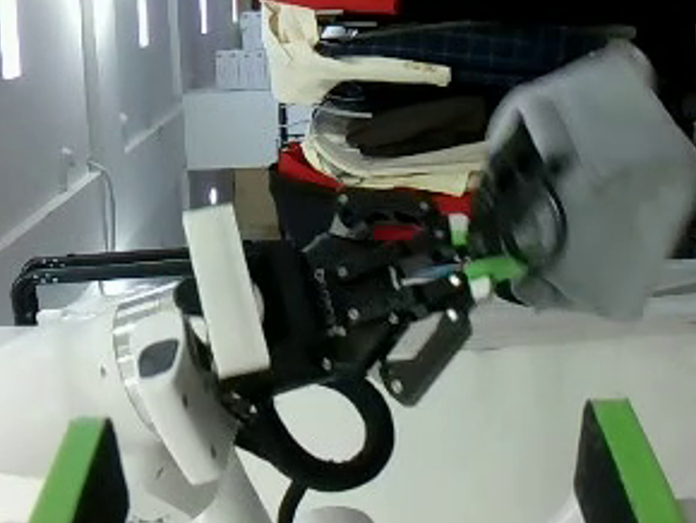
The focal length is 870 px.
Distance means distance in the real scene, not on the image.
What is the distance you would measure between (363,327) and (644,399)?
5.508ft

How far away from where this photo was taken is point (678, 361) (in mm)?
1945

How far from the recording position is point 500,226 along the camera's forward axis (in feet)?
1.30

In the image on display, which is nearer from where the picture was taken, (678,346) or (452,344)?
(452,344)

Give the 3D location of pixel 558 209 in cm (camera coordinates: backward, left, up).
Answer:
(-36.5, -9.0, 2.1)

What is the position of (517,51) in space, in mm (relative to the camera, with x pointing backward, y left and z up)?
(-1800, -363, 445)

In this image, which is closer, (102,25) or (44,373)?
(44,373)

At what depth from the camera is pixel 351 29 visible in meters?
1.80

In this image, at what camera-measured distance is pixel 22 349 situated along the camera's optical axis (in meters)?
0.49

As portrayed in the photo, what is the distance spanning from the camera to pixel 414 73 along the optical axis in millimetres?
1804

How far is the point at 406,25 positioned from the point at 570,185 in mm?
1510

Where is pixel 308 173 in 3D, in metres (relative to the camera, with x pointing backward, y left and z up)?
(-2.058, 0.094, 0.207)

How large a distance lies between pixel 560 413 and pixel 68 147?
7.814 ft

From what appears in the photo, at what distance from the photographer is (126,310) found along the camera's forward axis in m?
0.48

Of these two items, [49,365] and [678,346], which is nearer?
[49,365]

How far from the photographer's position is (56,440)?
1.563 ft

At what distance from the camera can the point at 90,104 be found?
3691 millimetres

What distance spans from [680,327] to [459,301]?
5.455 feet

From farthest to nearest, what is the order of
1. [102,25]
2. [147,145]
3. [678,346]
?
1. [147,145]
2. [102,25]
3. [678,346]

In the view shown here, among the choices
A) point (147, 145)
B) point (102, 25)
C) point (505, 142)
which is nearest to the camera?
point (505, 142)

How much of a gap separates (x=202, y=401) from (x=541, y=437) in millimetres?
1670

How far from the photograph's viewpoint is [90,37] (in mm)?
3648

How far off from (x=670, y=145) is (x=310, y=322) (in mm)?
203
